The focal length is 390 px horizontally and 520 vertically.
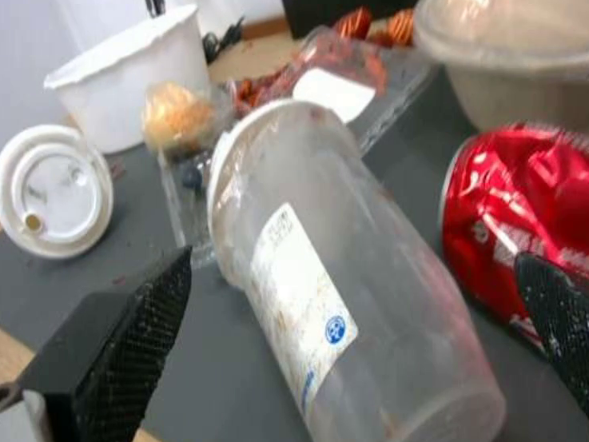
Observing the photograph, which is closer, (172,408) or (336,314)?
(336,314)

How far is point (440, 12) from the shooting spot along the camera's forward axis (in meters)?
0.34

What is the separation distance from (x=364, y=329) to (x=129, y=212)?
353 mm

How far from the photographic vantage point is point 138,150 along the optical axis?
21.58 inches

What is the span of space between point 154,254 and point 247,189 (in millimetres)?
182

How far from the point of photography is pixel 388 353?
0.12 meters

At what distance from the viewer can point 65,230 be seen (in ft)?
1.20

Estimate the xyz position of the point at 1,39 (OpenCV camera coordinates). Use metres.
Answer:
(-0.869, -0.404, 1.212)

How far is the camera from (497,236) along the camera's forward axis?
0.17 meters

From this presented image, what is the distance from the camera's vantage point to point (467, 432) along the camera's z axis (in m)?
0.12

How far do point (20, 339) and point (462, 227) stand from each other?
1.108ft

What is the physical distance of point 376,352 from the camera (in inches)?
4.83

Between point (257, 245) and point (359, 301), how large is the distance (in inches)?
2.19

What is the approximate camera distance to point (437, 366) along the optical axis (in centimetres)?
11.7

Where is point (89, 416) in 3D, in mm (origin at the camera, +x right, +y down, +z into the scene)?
(-39, 28, 75)

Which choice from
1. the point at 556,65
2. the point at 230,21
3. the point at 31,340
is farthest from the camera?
the point at 230,21

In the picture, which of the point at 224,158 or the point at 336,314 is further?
the point at 224,158

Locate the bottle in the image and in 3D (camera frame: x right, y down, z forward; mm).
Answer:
[333, 305], at (14, 23, 136)
